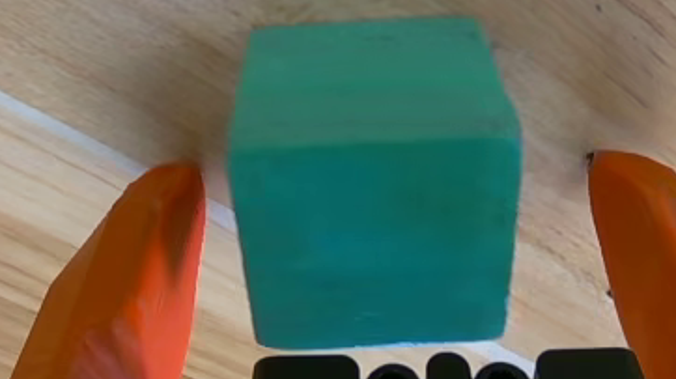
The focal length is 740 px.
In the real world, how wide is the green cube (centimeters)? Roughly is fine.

4

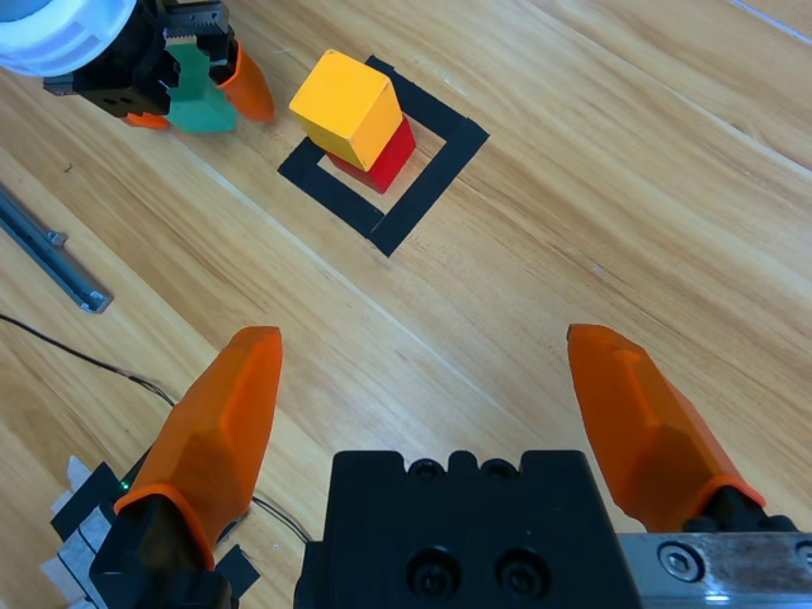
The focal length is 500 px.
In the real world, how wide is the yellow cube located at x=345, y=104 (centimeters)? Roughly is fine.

5

